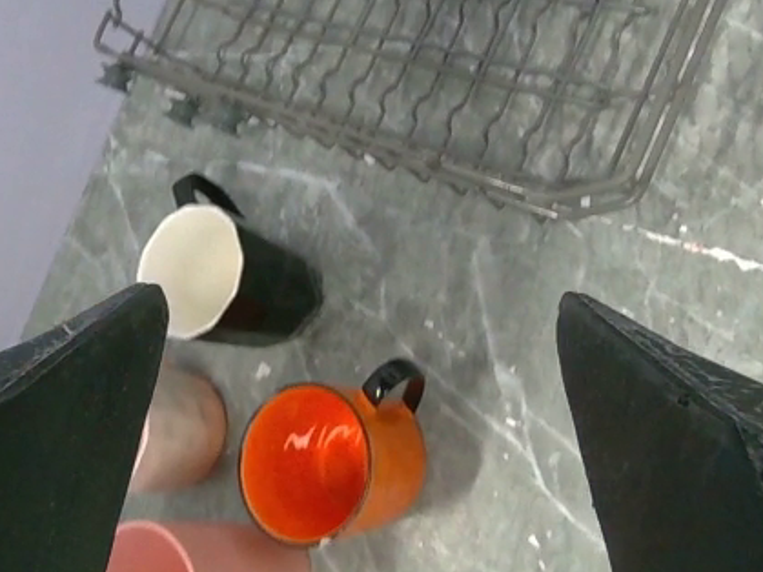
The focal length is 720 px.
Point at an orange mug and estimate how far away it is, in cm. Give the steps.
Position in the image: (332, 461)
Edges: (240, 480), (422, 435)
Size in pixels = √((422 − 240)² + (480 − 435)²) = 187 px
Actual size ≈ 11.4 cm
Distance = focal length × actual size / size in pixels = 720 × 11.4 / 187 = 43.9 cm
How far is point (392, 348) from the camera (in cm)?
48.4
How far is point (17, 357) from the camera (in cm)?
9.8
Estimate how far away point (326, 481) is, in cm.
46.8
